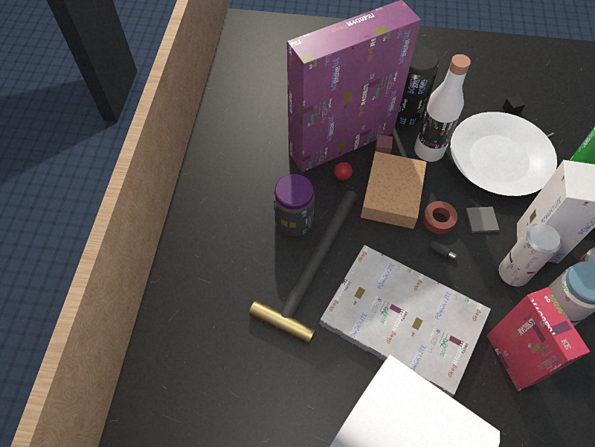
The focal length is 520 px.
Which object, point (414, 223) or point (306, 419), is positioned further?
point (414, 223)

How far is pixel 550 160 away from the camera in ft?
3.316

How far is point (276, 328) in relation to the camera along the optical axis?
84.7 cm

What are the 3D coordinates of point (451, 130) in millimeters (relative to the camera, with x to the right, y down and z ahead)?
(282, -170, 962)

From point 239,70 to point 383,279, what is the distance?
579 millimetres

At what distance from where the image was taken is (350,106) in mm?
923

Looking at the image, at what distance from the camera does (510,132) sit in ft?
3.480

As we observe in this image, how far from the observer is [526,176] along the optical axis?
3.311ft

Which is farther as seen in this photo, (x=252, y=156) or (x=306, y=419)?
(x=252, y=156)

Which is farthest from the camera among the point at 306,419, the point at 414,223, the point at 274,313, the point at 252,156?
the point at 252,156

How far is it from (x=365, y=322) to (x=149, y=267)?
1.252 ft

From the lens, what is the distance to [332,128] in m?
0.951

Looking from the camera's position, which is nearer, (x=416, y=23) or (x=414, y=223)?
(x=416, y=23)

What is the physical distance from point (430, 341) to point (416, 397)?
571mm

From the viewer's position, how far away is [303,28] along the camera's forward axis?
1.225m

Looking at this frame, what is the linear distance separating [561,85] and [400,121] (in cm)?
38.0

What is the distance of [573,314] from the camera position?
2.645 ft

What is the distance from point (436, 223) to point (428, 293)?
139 millimetres

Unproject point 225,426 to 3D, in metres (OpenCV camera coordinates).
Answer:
(-0.108, 0.304, 0.786)

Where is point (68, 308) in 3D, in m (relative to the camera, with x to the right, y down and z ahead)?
(-0.288, 0.107, 0.657)

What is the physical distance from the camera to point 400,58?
2.898ft

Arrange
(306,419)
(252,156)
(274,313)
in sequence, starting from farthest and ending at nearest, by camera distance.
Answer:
(252,156) → (274,313) → (306,419)

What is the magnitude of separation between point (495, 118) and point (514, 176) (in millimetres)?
136
